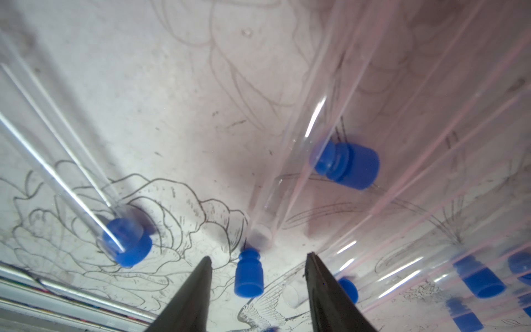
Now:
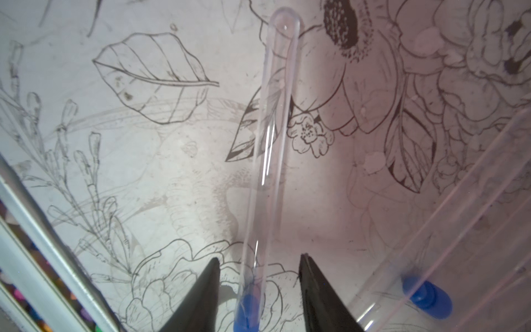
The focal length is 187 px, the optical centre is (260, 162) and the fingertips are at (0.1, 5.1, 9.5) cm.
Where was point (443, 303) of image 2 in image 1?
[364, 165]
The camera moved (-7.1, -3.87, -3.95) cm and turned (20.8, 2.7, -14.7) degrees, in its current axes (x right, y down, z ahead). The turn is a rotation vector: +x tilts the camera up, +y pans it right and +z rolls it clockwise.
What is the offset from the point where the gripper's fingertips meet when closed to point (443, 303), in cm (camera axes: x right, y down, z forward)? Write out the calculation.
In image 1: (364, 165)
Lens distortion: small
Without the rotation = (364, 165) rotated by (-20.8, -2.7, 14.7) degrees = (349, 263)
Disparity in x = 349 − 443 = -94 px
Pixels from centre = 349 − 260 = 89 px
Depth = (focal length × move right − pixels from centre × move ahead) / disparity = (187 × (-7.1) − 89 × (-3.95)) / (-94) = (-1327.7 − (-351.55)) / (-94) = -976.15 / (-94) = 10.4 cm
Right of the camera ≈ 10.2 cm
Down from the camera ≈ 7.3 cm
Offset = (right, down, depth) − fingertips = (10.2, 7.3, 10.4) − (0.1, 5.1, 9.5) = (10.1, 2.2, 0.9) cm
If I closed now, would that point be between the fingertips? no
